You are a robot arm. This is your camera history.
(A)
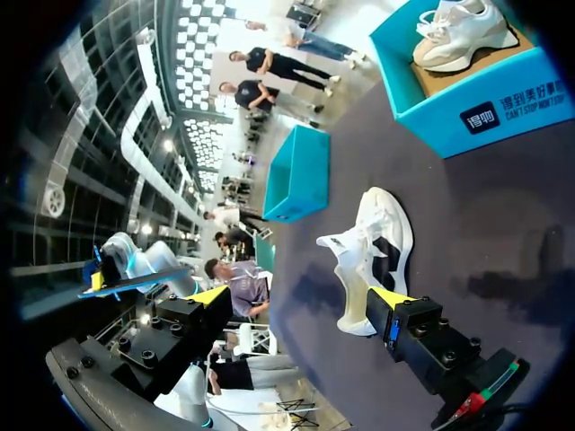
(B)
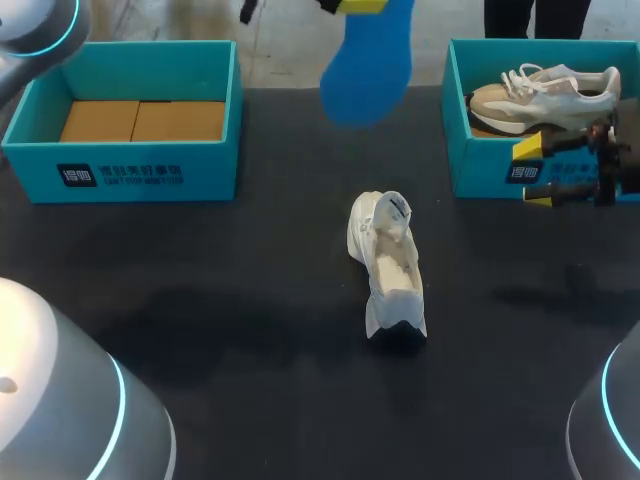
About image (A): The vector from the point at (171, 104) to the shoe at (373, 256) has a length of 7.69 metres.
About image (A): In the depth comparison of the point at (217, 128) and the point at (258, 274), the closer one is the point at (258, 274).
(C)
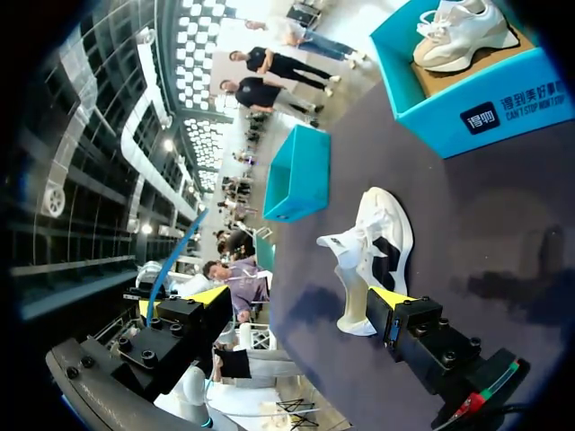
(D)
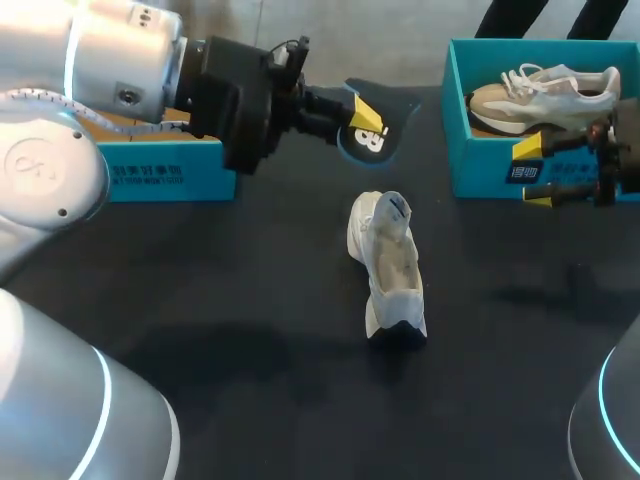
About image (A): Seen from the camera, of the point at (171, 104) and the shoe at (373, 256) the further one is the point at (171, 104).
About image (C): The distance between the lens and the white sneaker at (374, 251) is 0.30 metres.
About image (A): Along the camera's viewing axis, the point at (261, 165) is 5.90 metres out.
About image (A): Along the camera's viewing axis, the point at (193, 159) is 6.42 metres out.
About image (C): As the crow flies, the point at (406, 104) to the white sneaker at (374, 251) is 0.25 metres.
